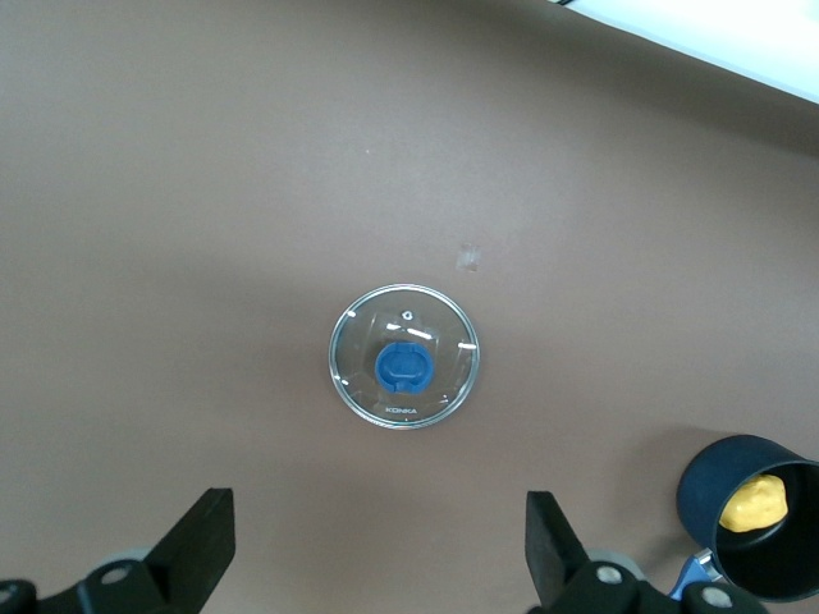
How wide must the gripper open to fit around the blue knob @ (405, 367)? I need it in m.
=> 0.061 meters
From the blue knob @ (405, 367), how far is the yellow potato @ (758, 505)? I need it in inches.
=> 17.2 inches
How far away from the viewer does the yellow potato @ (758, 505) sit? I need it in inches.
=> 22.2 inches
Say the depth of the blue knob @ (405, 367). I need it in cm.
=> 52.9 centimeters
